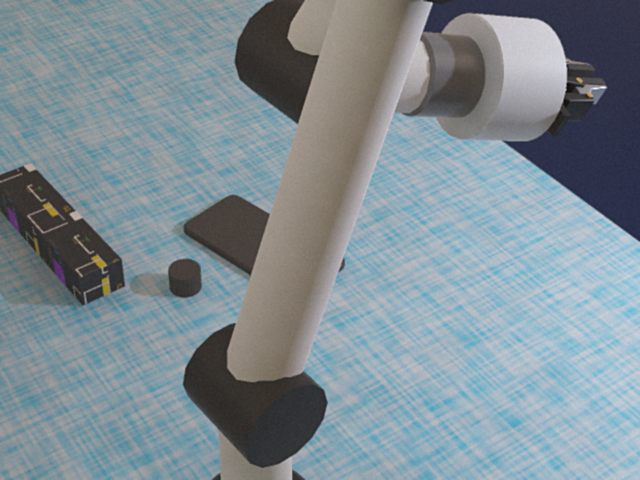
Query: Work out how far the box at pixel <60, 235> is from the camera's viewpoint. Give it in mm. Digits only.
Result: 1039
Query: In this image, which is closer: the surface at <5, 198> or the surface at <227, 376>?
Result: surface at <227, 376>
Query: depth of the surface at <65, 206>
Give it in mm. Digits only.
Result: 1072
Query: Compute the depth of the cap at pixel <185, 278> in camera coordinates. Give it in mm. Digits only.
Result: 1017
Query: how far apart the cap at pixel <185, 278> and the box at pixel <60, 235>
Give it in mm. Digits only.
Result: 125
